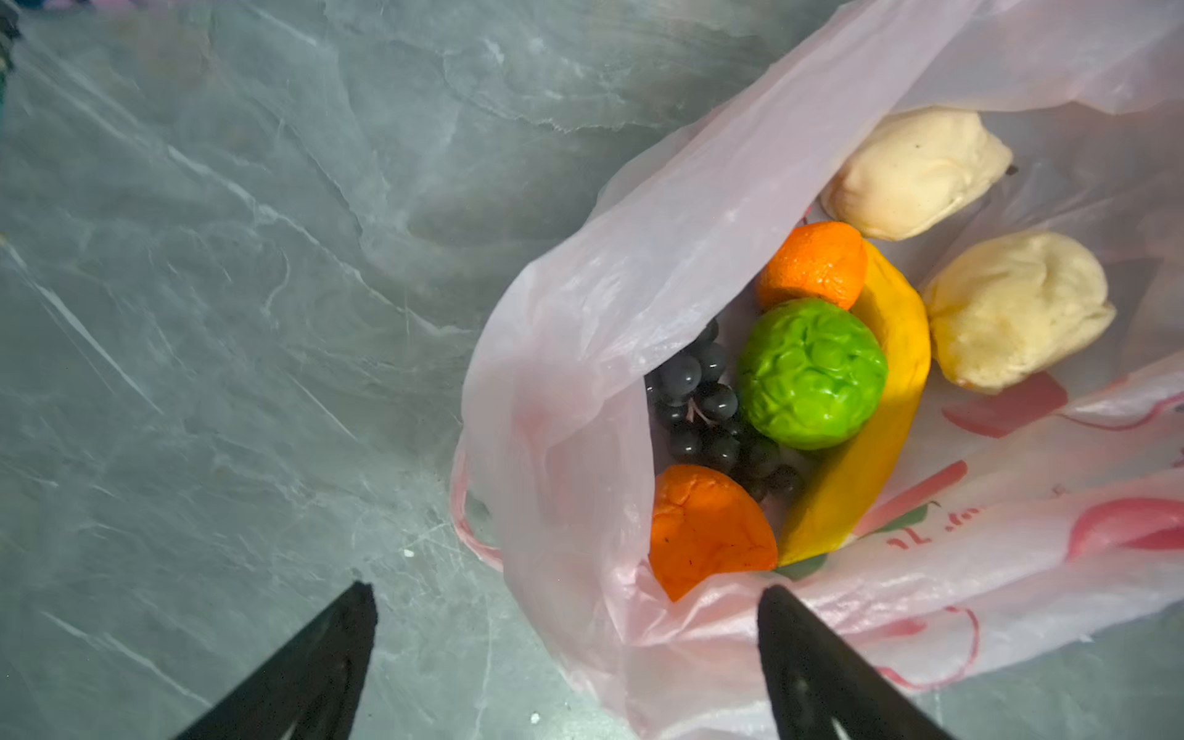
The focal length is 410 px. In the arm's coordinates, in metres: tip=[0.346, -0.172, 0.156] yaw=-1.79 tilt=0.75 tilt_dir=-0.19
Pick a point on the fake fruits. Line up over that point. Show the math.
Fake fruits: pixel (809, 375)
Where the gripper would land: (574, 548)
Error right in the image ≈ 0.109 m
Error up in the image ≈ 0.073 m
Image right, in the arm's axes = (cos(yaw), sin(yaw)) = (cos(-1.79), sin(-1.79)) = (-0.217, -0.976)
Image up, in the arm's axes = (-sin(yaw), cos(yaw)) = (0.976, -0.217)
Move = error right × image right + error up × image up = 0.109 × (-0.217, -0.976) + 0.073 × (0.976, -0.217) = (0.048, -0.122) m
New position = tip + move = (0.346, -0.172) + (0.048, -0.122) = (0.394, -0.294) m
Distance to move = √(0.048² + (-0.122)²) = 0.131 m
Lined up before moving (within 0.02 m)? 0.131 ≥ 0.02, so no
